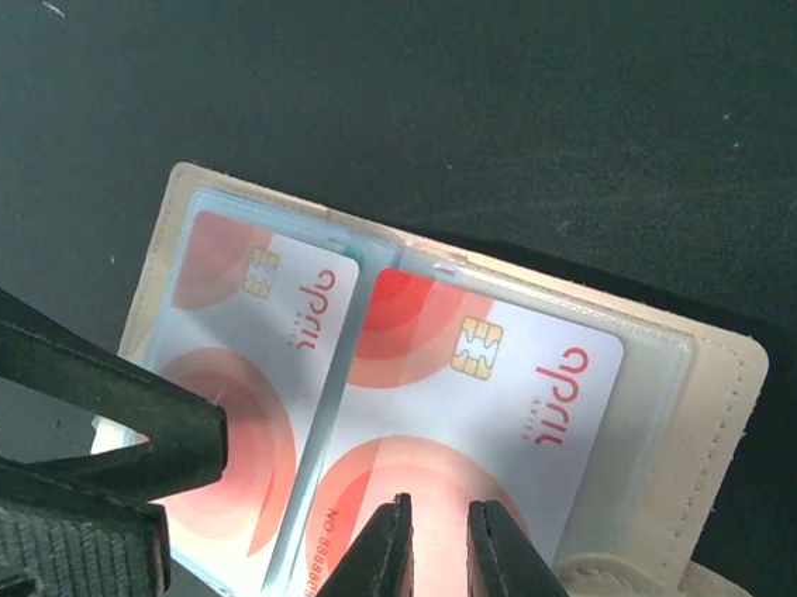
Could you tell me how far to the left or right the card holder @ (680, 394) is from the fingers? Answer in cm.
Right by 4.3 cm

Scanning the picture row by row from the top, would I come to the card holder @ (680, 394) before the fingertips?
Yes

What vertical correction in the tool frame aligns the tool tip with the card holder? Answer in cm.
Up by 2.0 cm

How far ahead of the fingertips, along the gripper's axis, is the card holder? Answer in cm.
1.3 cm

